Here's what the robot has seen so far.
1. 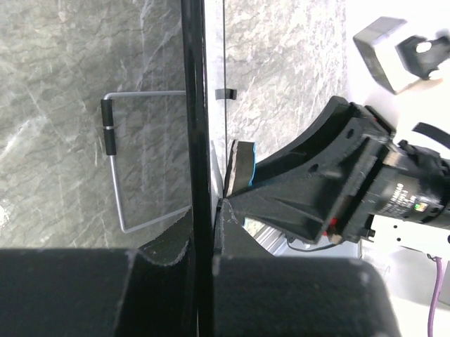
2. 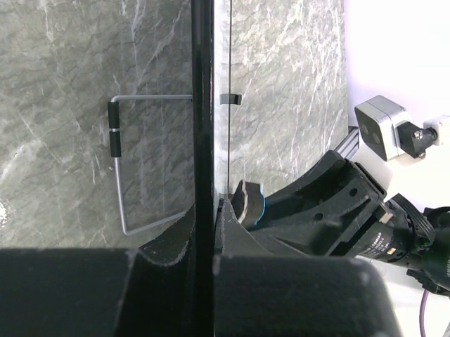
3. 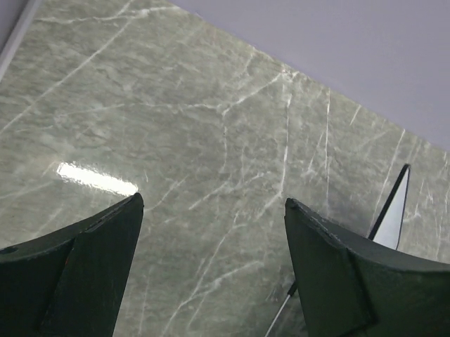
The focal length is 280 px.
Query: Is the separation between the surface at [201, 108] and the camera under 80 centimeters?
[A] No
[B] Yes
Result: [B]
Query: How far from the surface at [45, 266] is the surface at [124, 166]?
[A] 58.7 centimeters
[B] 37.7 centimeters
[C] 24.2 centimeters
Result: [B]
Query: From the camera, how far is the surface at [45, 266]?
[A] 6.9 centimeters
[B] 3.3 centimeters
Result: [A]
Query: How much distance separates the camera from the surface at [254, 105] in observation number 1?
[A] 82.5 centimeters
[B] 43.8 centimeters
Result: [B]
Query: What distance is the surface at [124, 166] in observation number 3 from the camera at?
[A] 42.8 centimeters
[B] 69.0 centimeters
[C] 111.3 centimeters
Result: [A]
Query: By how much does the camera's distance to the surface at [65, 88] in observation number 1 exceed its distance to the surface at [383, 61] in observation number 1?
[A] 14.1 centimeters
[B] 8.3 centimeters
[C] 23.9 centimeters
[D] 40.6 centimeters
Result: [B]
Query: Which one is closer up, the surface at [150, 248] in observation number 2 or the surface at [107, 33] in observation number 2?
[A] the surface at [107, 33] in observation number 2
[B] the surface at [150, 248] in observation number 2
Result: [B]
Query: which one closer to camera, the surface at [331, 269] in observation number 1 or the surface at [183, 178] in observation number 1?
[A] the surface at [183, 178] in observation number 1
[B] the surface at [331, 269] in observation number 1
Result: [B]
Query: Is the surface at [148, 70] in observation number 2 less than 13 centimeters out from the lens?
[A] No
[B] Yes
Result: [A]
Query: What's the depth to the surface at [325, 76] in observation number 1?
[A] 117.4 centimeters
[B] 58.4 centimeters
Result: [B]
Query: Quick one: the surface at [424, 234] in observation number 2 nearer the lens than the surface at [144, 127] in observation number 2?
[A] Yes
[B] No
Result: [A]
